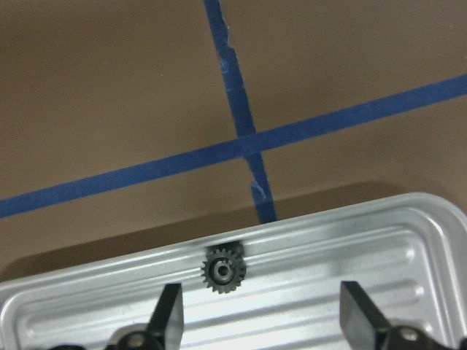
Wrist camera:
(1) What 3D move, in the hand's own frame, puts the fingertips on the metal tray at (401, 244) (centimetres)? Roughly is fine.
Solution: right: 7, up: 2, forward: 1
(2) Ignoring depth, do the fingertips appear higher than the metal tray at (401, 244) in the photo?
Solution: no
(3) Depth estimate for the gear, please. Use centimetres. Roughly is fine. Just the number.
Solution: 17
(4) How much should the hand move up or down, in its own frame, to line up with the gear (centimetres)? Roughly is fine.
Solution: up: 1
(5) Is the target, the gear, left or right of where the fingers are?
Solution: left
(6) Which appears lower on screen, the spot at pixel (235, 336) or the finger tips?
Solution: the spot at pixel (235, 336)
